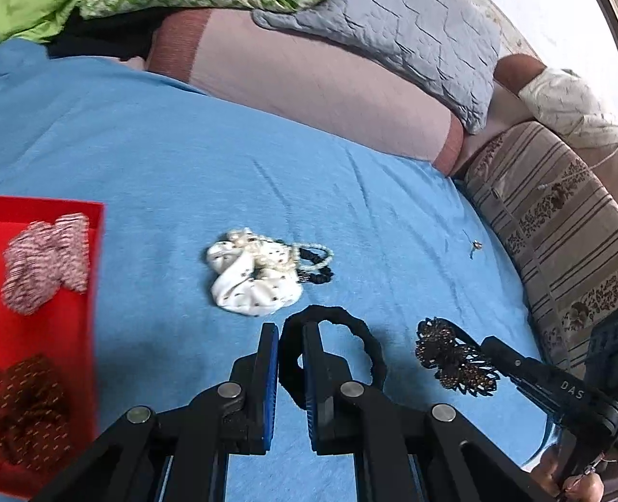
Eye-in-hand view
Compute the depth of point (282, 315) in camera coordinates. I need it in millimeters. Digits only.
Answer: 272
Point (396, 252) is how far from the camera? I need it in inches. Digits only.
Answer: 17
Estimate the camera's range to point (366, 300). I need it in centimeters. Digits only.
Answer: 34
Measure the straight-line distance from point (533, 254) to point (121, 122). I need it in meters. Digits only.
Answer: 0.84
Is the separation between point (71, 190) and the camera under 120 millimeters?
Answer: No
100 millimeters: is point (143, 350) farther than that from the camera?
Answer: Yes
